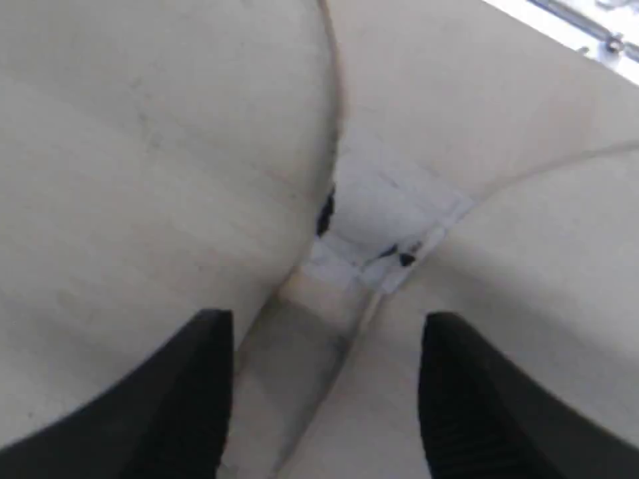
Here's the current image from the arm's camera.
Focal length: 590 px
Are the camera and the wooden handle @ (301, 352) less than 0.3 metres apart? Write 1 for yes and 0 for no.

1

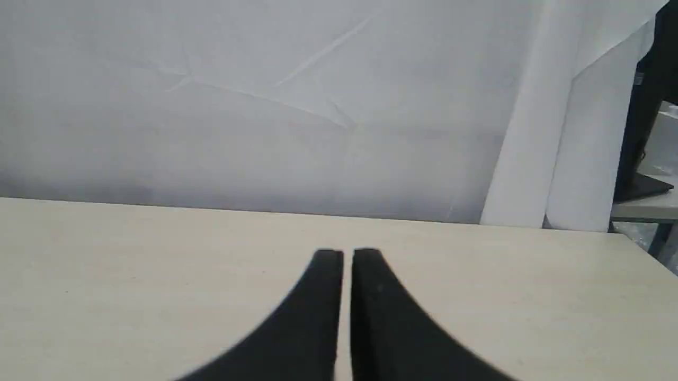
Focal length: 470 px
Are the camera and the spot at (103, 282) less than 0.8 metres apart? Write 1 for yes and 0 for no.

1

